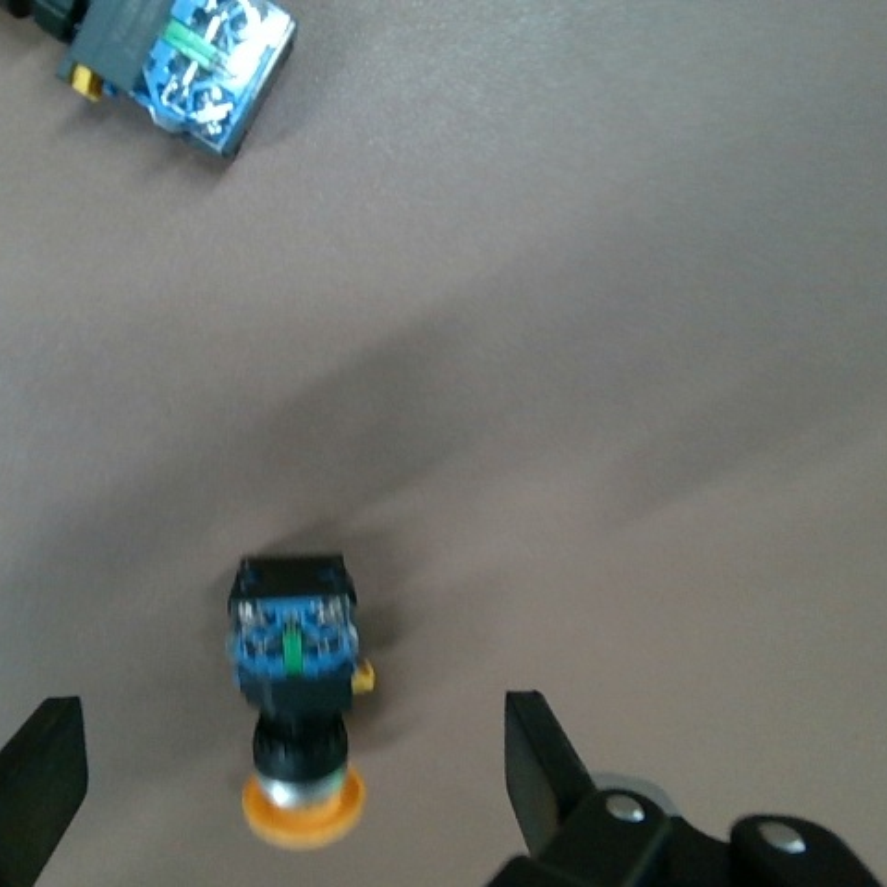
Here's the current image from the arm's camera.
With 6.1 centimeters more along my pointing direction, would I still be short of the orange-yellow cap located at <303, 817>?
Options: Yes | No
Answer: No
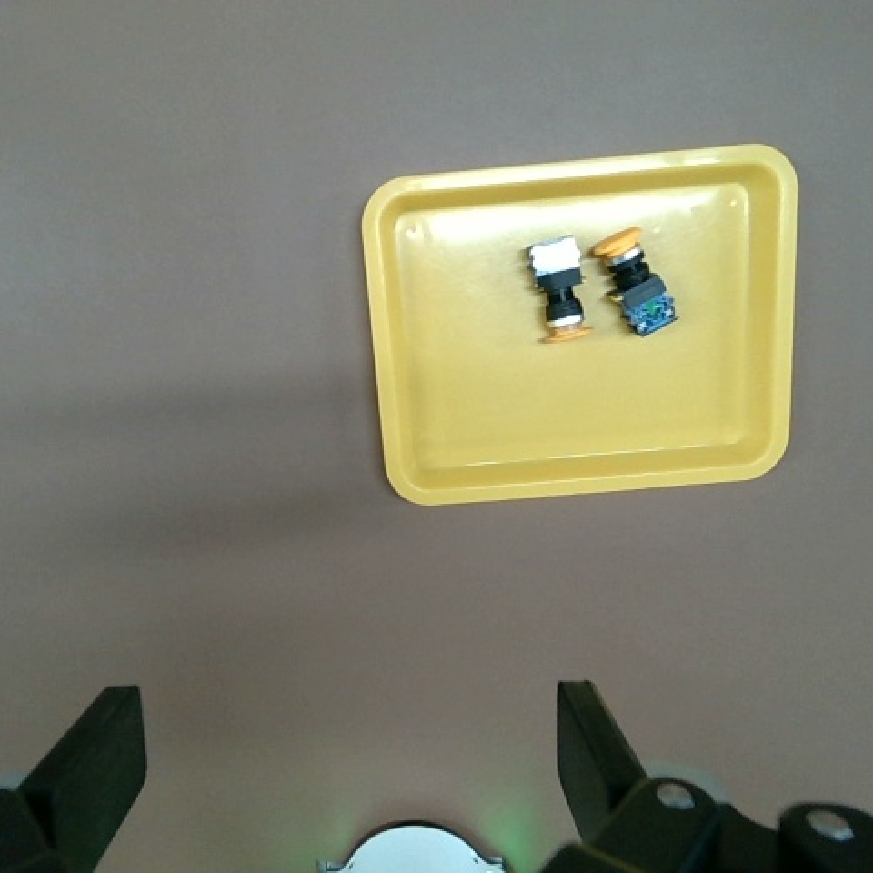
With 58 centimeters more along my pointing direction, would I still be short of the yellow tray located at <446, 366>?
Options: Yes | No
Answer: No
